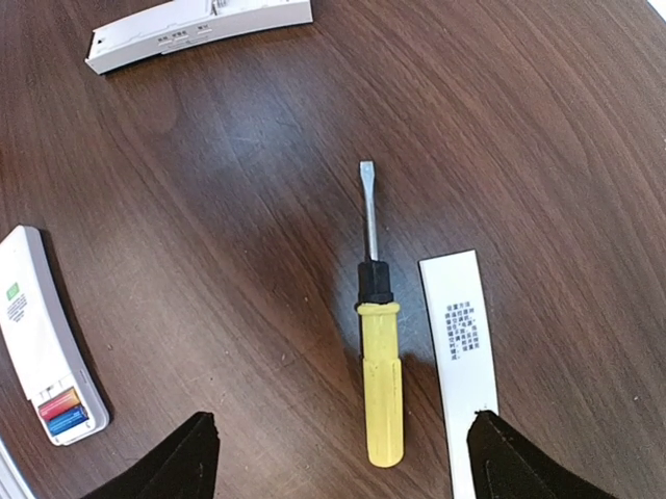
Let me know the depth of the point at 469,481.
The point at 469,481 sits about 15 cm away.
What's the distance to the point at 340,35 from the camera position?
The camera is 19 cm from the point at 340,35.
What is the depth value of the point at 336,256?
The depth is 17 cm.
How far away from the viewer does the point at 406,70 sit?
Looks like 18 cm.
What distance separates the point at 469,481 from the point at 336,256?
Roughly 14 cm in a straight line.
please estimate depth for the point at 194,397
The camera is 16 cm from the point at 194,397.
